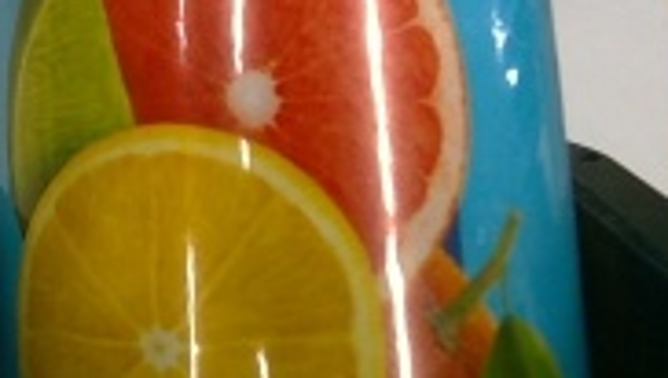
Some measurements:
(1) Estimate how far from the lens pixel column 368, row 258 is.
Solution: The range from the camera to pixel column 368, row 258 is 6.7 centimetres.
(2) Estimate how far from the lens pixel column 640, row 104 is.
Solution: The range from the camera to pixel column 640, row 104 is 39.5 centimetres.
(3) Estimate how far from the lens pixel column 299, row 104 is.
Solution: The range from the camera to pixel column 299, row 104 is 6.6 centimetres.
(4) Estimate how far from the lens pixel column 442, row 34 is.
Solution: The range from the camera to pixel column 442, row 34 is 7.1 centimetres.
